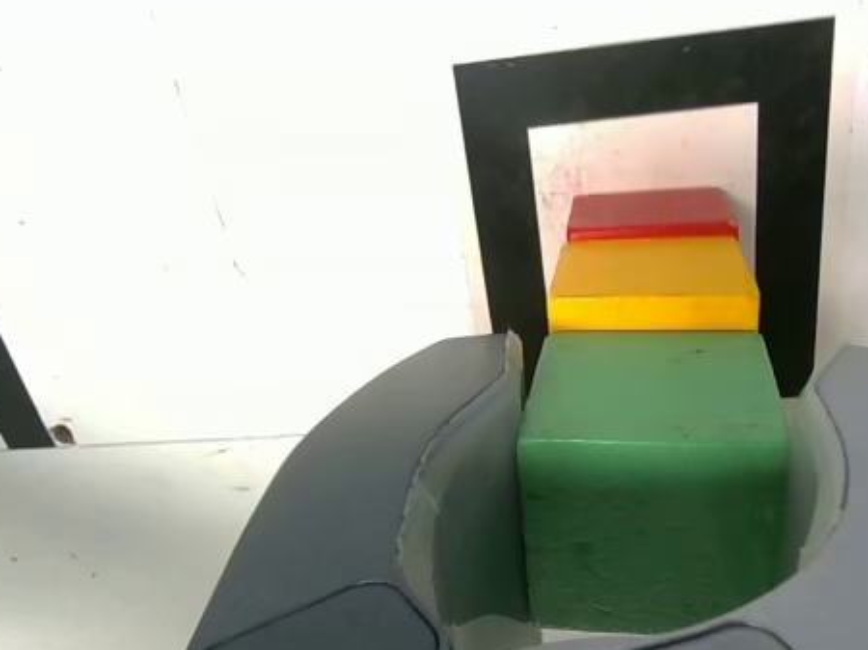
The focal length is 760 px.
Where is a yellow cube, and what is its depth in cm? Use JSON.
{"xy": [662, 284], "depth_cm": 14.6}
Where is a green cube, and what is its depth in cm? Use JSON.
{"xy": [674, 546], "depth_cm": 11.3}
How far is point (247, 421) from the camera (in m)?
0.26
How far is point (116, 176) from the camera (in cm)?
22.4
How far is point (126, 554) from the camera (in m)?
0.30
